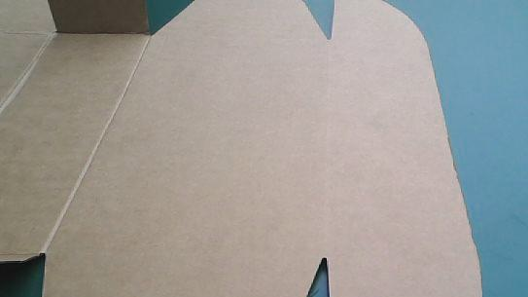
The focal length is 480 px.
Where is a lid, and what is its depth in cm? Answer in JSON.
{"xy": [272, 156], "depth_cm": 37.7}
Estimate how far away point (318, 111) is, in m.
0.416
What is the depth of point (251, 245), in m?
0.320
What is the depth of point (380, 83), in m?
0.445
